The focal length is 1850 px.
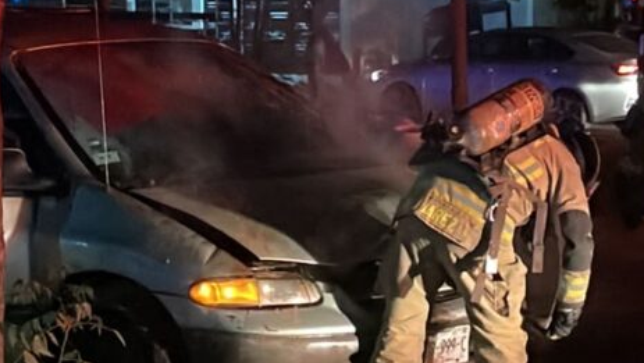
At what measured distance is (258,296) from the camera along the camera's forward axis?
21.7 feet

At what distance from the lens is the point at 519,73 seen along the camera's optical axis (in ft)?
73.8

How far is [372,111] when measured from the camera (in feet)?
33.7

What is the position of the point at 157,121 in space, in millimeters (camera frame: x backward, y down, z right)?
(-7423, -240, -659)

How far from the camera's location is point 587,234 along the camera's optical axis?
264 inches

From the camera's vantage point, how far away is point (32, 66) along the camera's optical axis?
7.38m

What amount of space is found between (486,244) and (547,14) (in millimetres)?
26517

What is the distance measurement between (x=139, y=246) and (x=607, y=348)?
3.35 metres

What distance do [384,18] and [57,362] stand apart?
2423cm

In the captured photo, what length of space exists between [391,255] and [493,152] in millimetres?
519

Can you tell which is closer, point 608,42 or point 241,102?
point 241,102

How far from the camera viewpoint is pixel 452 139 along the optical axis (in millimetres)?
6634

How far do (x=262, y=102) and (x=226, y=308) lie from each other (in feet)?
5.08

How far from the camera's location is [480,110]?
664 centimetres

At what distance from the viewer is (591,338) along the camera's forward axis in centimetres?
955

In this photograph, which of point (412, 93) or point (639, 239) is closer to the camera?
point (639, 239)

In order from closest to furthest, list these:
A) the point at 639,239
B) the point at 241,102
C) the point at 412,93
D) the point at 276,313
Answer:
the point at 276,313, the point at 241,102, the point at 639,239, the point at 412,93

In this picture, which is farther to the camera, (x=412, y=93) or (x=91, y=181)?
(x=412, y=93)

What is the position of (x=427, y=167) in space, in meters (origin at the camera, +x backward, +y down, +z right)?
(-6.73, -0.05, 0.38)

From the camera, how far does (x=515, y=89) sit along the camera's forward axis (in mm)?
6837

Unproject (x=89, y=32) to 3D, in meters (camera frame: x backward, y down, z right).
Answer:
(-7.73, -0.62, -0.97)

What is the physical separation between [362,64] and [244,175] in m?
18.6

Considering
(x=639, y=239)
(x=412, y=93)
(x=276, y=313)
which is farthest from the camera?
(x=412, y=93)
